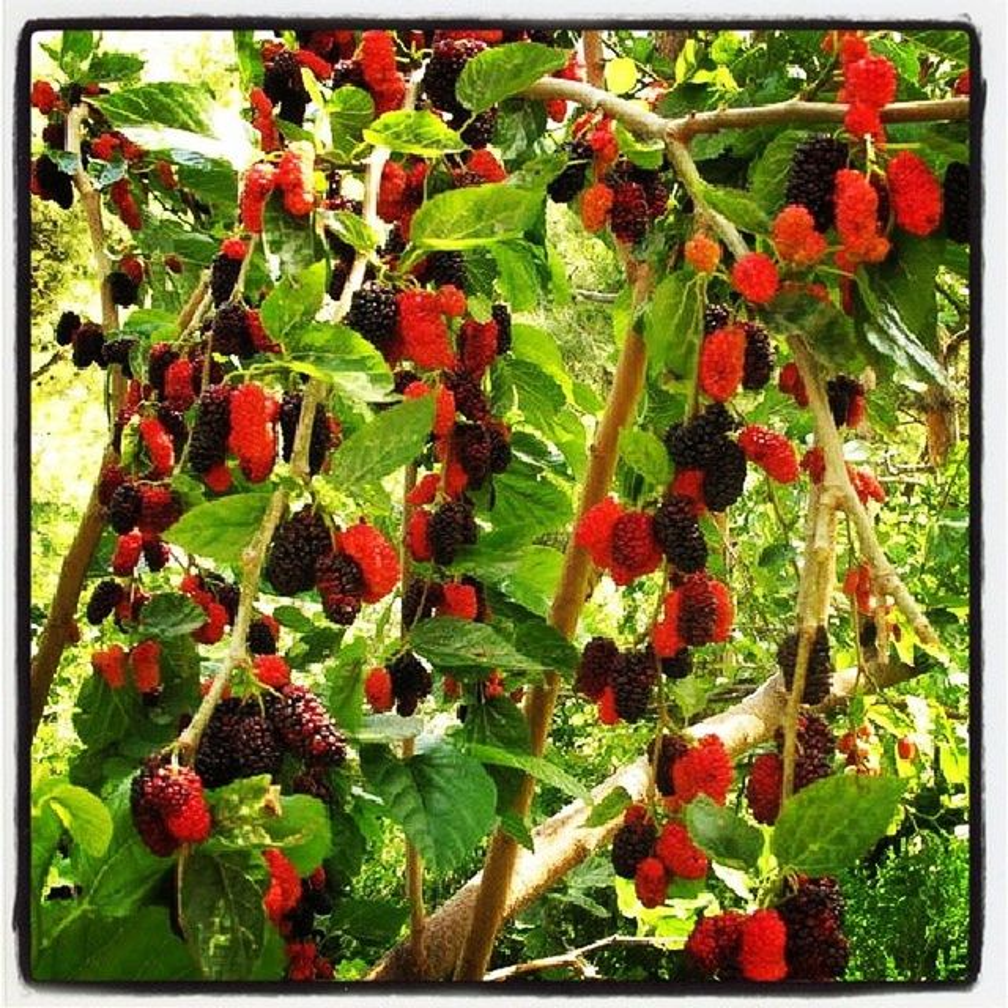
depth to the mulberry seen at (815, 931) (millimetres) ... 494
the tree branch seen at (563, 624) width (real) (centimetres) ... 1.0
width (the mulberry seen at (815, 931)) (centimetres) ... 1.4
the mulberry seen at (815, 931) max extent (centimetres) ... 2.6
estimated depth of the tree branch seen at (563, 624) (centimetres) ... 73.0
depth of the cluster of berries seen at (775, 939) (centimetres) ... 48.6
